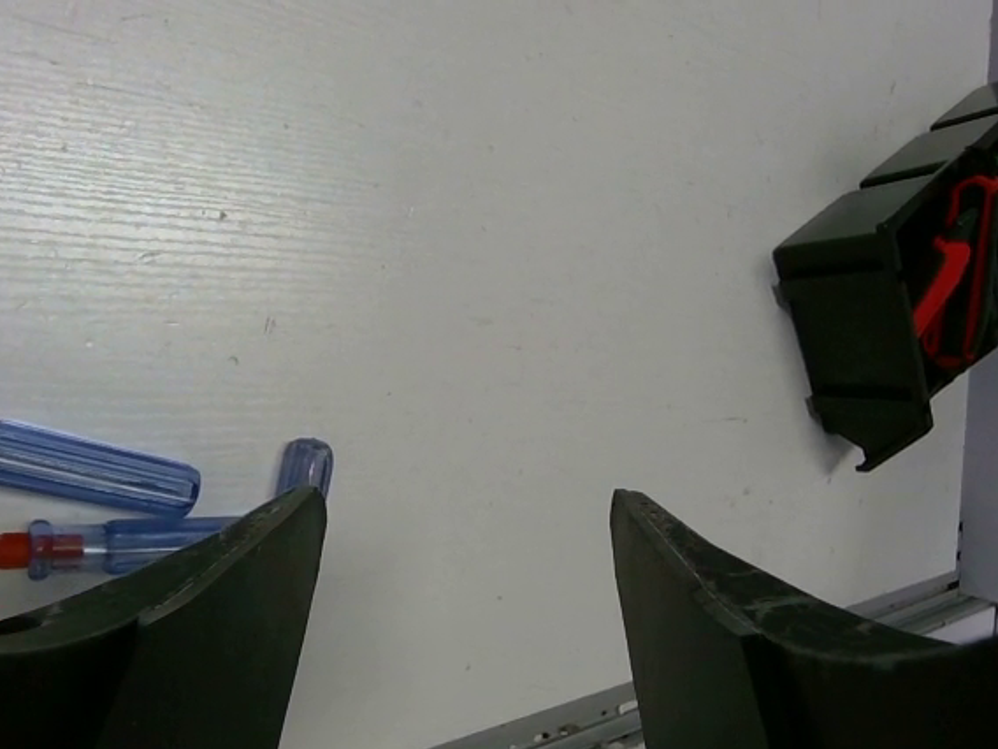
Euclidean distance, fingertips → the screwdriver near (0, 452)?
Options: 54 mm | 31 mm | 168 mm | 95 mm
168 mm
